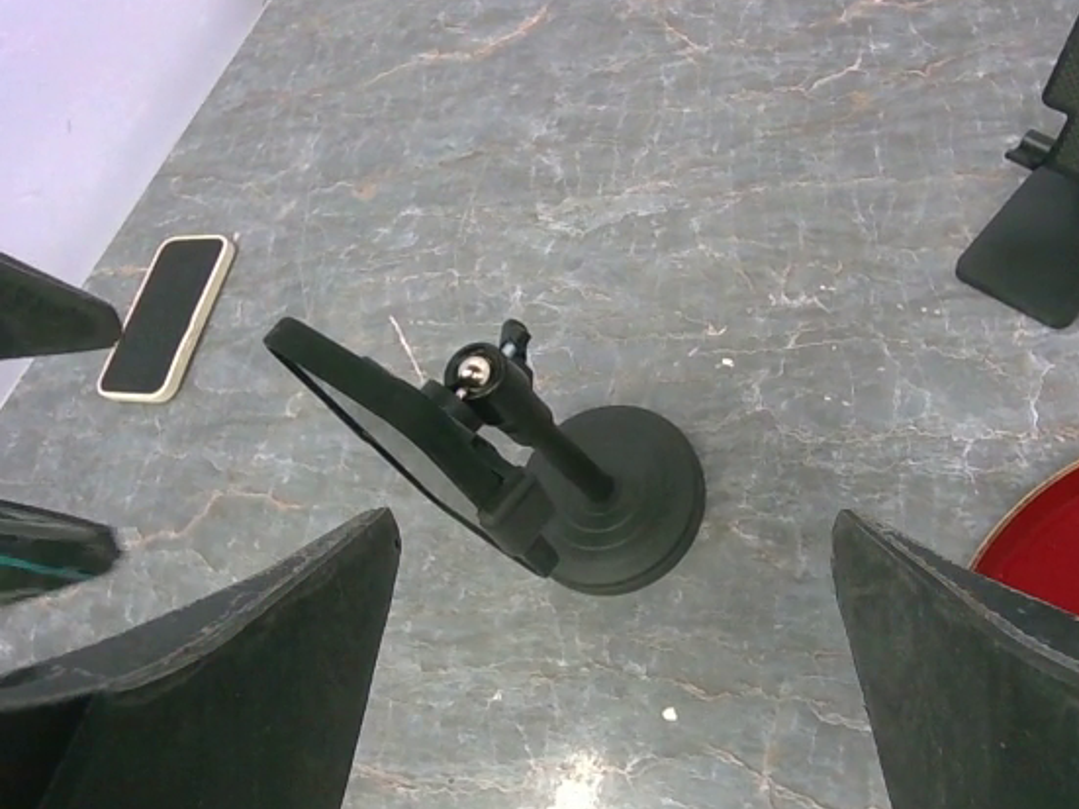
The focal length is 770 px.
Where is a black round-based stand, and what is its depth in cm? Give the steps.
Position in the image: (619, 543)
Endpoints: (601, 409), (640, 587)
Apparent size = sqrt((640 - 601)^2 + (587 - 409)^2) = 182 px
Real size: about 10.8 cm
Distance from the camera = focal length * real size / apparent size = 770 * 10.8 / 182 = 45.7 cm
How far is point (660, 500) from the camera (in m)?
0.424
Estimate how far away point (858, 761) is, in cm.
36.0
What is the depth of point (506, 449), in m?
0.486
